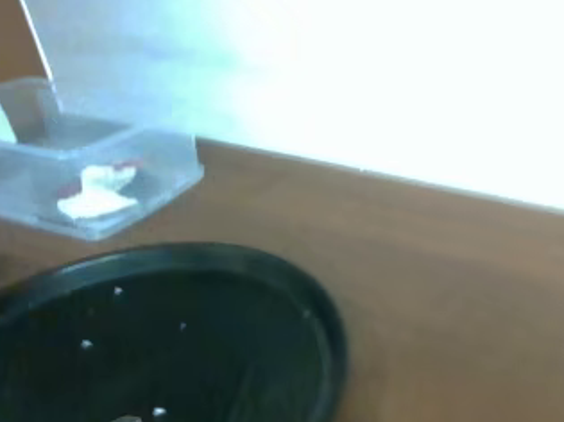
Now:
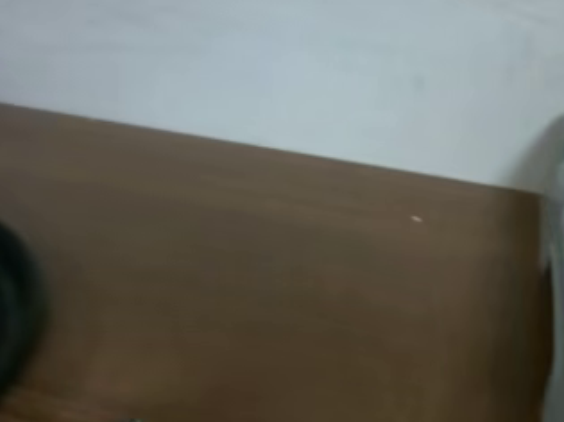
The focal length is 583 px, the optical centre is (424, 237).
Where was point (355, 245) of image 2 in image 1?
out of view
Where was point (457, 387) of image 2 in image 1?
out of view
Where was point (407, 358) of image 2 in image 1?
out of view
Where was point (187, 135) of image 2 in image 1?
[437, 186]
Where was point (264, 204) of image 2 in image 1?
[506, 260]
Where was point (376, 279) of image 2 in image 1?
out of view
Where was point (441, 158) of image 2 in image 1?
out of view
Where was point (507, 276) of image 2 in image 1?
out of view
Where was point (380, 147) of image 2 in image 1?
out of view
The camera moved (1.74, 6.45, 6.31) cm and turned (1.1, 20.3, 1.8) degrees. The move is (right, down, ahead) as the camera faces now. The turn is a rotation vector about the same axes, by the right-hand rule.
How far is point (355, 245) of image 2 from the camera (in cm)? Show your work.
Match in image 1: out of view, so can't triangulate
Estimated depth ≈ 47.6 cm
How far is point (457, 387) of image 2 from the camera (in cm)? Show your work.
Match in image 1: out of view, so can't triangulate
Estimated depth ≈ 35.0 cm
